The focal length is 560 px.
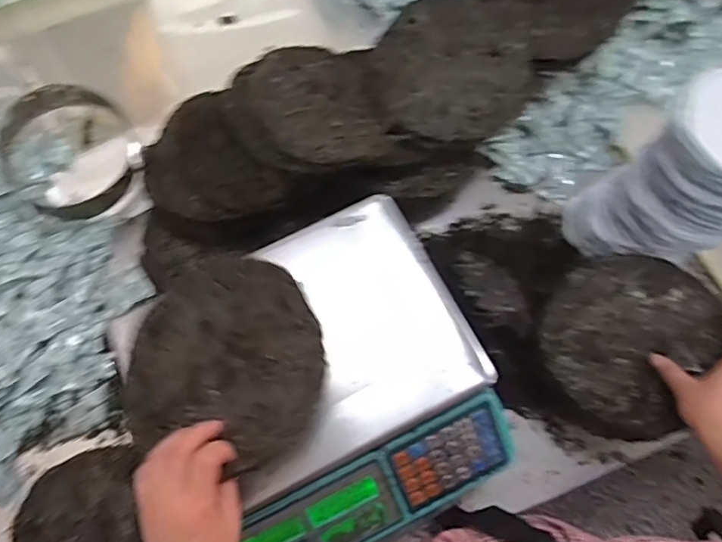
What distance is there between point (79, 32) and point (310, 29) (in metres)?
0.38

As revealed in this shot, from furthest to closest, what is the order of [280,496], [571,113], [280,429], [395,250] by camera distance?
[571,113], [395,250], [280,496], [280,429]

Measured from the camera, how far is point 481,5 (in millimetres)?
740

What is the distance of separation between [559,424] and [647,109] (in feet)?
1.57

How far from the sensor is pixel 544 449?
69.5cm

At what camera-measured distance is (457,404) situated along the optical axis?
556 mm

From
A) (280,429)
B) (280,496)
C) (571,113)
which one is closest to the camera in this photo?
(280,429)

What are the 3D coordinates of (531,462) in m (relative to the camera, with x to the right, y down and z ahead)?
(0.203, 0.232, 0.690)

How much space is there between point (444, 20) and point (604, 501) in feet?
3.68

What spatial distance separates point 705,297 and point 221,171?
1.901 ft

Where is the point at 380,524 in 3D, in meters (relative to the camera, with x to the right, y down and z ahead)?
(0.018, 0.260, 0.569)

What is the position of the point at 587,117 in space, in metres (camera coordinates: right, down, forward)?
(0.315, -0.214, 0.832)

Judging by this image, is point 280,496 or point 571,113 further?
point 571,113

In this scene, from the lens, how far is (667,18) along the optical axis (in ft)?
2.79

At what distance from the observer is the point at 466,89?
28.55 inches

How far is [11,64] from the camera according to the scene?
833 mm

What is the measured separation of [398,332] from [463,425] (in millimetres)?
115

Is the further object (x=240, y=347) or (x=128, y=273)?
(x=128, y=273)

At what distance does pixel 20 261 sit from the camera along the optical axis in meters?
0.67

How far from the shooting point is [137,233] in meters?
0.74

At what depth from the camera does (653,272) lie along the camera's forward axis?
0.68 m

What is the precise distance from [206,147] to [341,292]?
0.937 feet
